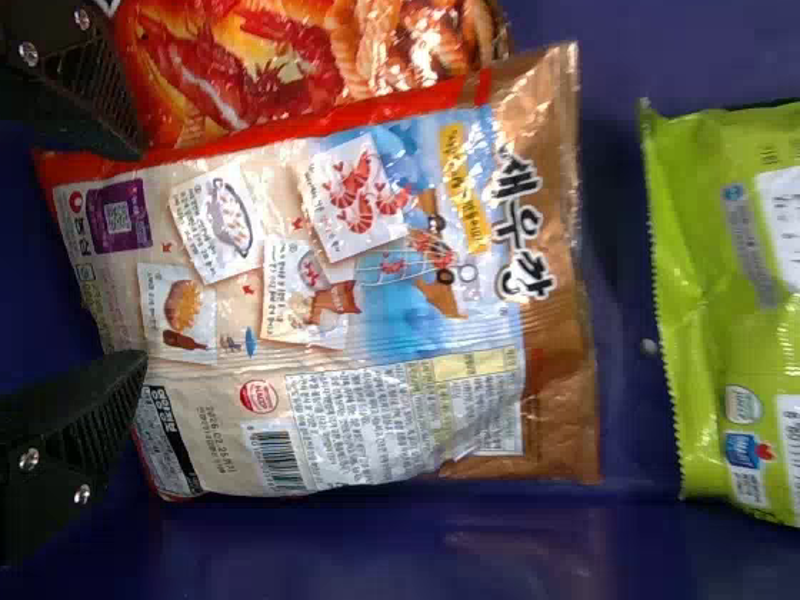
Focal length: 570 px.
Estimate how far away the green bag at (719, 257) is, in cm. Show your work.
Physical span ≈ 13.6 cm
Edges: (719, 109), (719, 497)
Apparent span = 497 - 109 = 388 px
Distance from the camera = focal length · physical span / apparent span = 570 · 13.6 / 388 = 20.0 cm
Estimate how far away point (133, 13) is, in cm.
23.7
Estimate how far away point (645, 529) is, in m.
0.20
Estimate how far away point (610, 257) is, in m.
0.23
